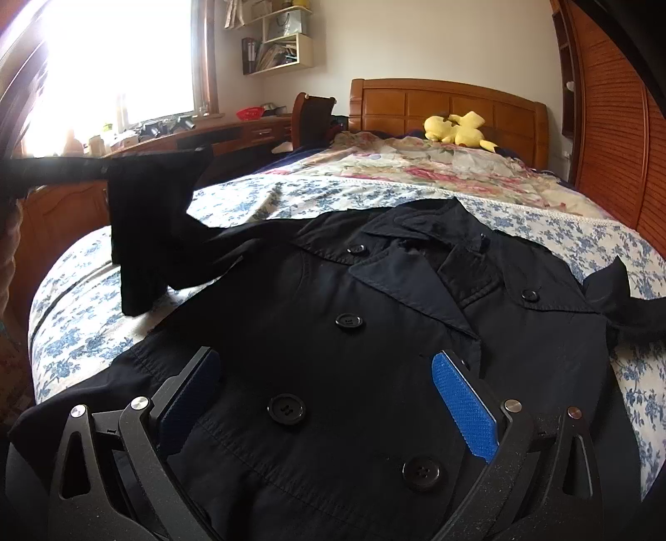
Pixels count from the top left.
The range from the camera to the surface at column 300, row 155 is 110.6 cm.
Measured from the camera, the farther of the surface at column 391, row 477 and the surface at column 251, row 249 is the surface at column 251, row 249.
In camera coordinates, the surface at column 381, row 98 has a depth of 147.4 cm.
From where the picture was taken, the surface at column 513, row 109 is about 108.4 cm away.
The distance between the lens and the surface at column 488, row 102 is 115.5 cm.
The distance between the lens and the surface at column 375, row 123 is 156.0 cm.
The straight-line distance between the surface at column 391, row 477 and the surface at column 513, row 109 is 199.2 cm.
